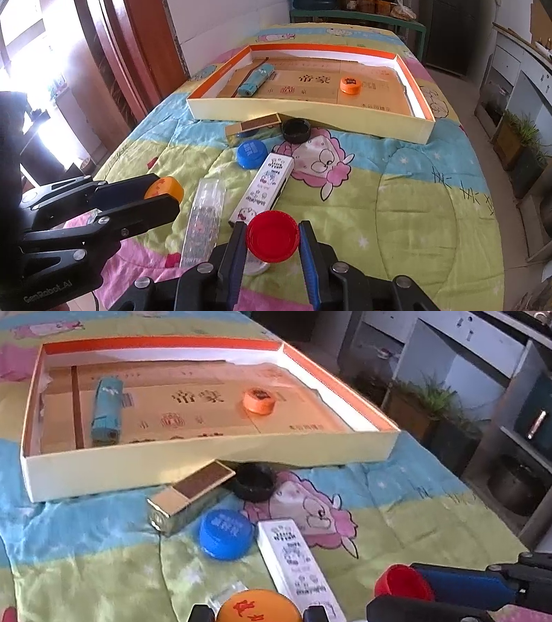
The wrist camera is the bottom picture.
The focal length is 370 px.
Question: Tell me if the blue cap at (226, 533) is wider than 2 cm.
(A) Yes
(B) No
Answer: A

Question: Which of the small orange cap at (260, 402) and the white box at (299, 571) is at the greater distance from the camera?
(A) the small orange cap
(B) the white box
Answer: A

Question: i need the depth for the teal tube at (105, 411)
(A) 14.1 cm
(B) 7.7 cm
(C) 47.5 cm
(D) 25.9 cm
Answer: D

